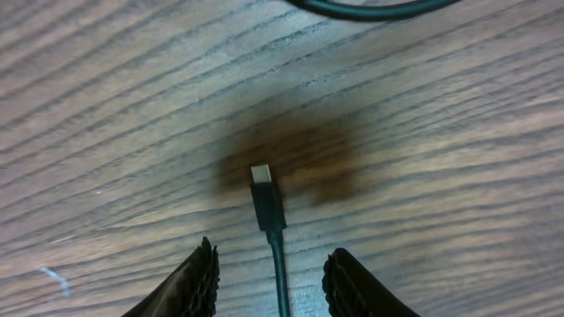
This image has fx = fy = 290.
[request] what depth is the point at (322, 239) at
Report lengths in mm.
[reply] 124mm
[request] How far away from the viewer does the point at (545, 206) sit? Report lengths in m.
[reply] 0.118m
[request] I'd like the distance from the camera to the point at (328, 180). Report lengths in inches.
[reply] 4.7in
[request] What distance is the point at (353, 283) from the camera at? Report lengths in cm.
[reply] 7.0cm
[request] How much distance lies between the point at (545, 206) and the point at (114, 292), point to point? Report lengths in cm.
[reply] 19.3cm
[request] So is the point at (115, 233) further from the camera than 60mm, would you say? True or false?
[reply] true
